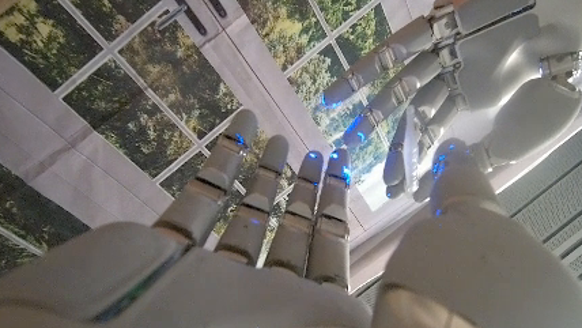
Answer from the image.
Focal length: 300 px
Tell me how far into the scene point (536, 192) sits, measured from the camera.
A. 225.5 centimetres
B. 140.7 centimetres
B. 140.7 centimetres
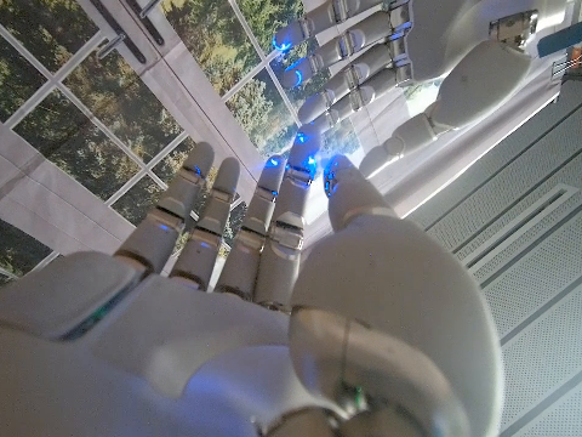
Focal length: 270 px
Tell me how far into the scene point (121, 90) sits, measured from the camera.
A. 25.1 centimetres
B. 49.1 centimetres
B. 49.1 centimetres
